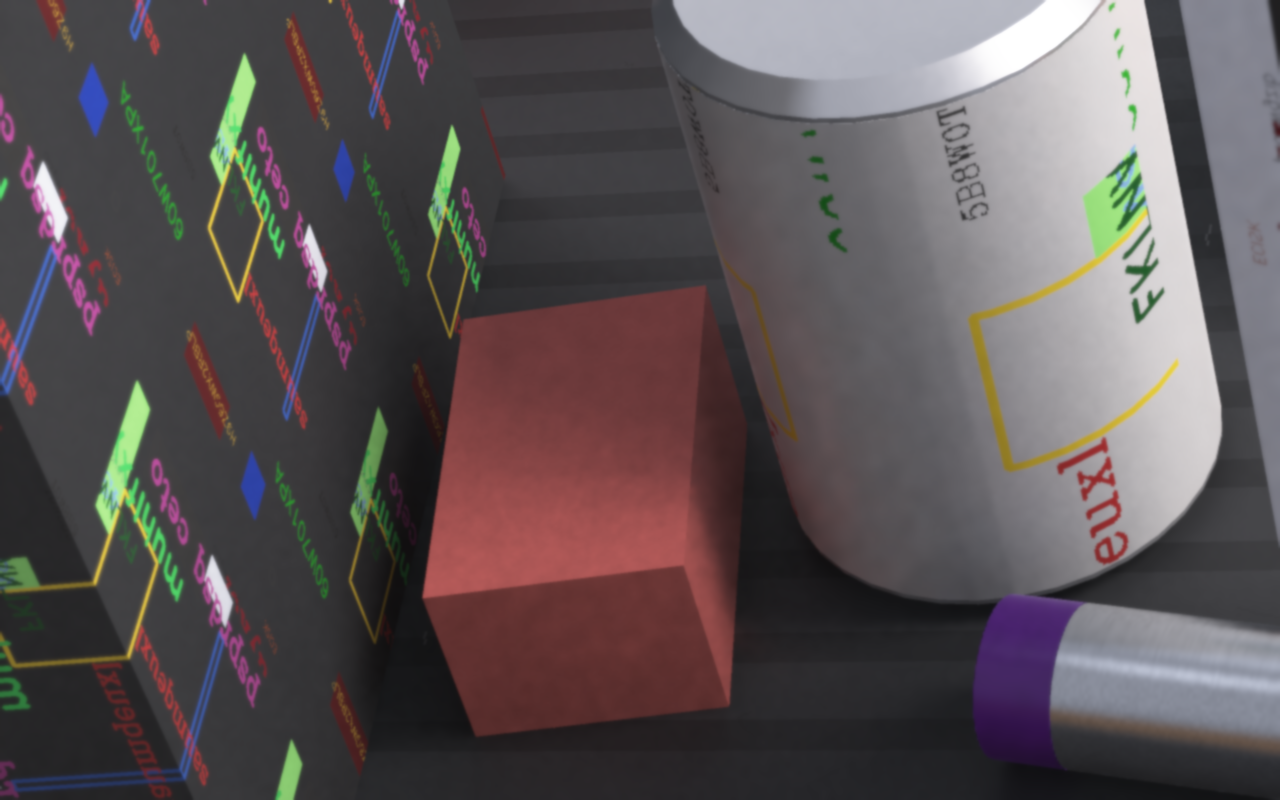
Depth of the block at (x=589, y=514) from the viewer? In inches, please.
25.1 in

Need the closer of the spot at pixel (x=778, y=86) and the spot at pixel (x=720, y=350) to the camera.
the spot at pixel (x=778, y=86)

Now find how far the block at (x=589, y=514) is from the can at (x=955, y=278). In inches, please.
3.1 in

